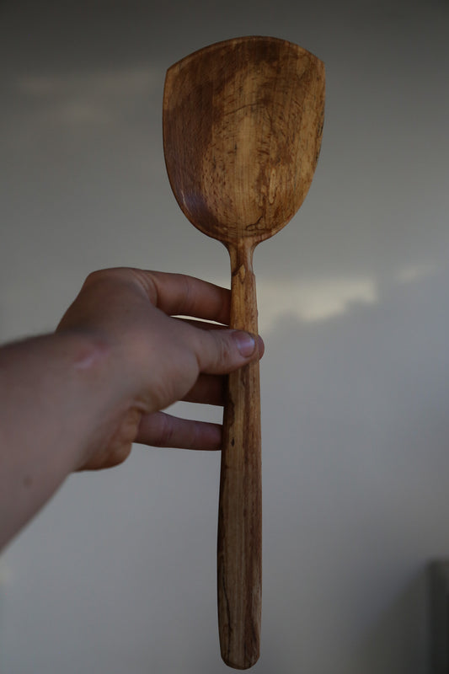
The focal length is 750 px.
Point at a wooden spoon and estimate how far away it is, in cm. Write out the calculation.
Pixel: (244, 204)
Opposite edges: (239, 664), (244, 37)
Apparent size = √((244 - 239)² + (664 - 37)²) = 627 px
True size ≈ 30.5 cm
Distance from the camera = focal length · true size / apparent size = 750 · 30.5 / 627 = 36.5 cm
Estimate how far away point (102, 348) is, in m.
0.282
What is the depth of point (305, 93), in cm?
36.5
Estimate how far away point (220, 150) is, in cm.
36.5
